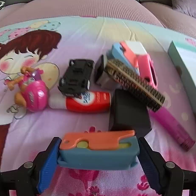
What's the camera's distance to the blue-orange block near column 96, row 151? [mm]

approximately 97 mm

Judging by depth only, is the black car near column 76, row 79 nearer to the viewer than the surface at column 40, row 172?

no

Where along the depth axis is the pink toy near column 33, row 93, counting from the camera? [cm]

approximately 13 cm

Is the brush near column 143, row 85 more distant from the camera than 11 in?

no

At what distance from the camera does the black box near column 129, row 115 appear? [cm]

approximately 13 cm

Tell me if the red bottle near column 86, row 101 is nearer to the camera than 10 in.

yes

